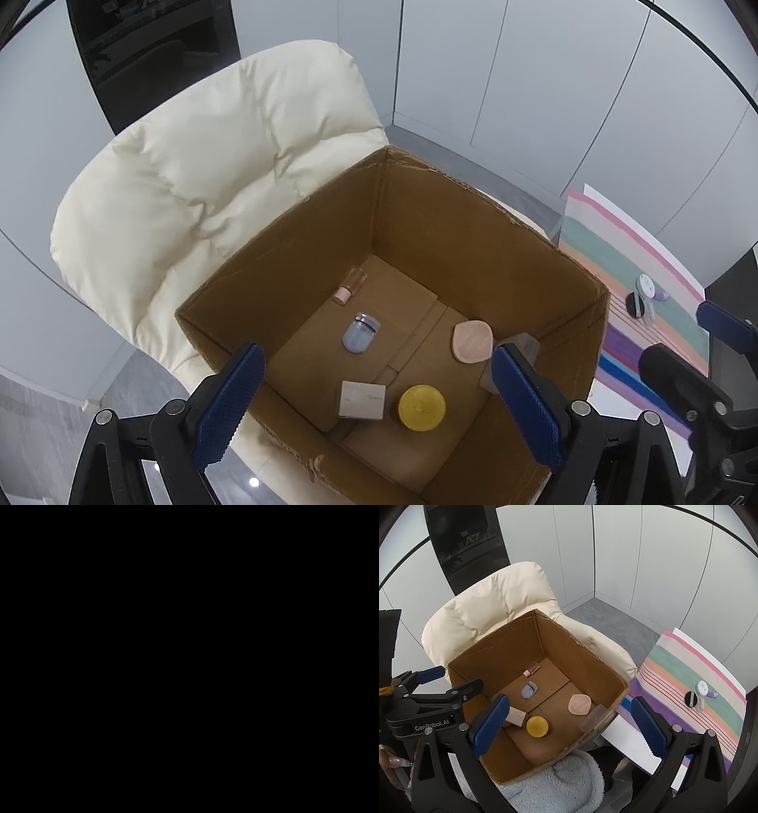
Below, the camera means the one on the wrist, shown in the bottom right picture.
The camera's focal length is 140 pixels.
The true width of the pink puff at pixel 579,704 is 6.7 cm.
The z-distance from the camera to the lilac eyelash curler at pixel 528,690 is 44.2 cm.
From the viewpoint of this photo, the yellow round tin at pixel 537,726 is 33.7 cm away.
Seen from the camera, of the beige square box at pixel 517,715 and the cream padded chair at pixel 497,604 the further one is the cream padded chair.
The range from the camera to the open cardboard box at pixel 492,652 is 34.7 cm.
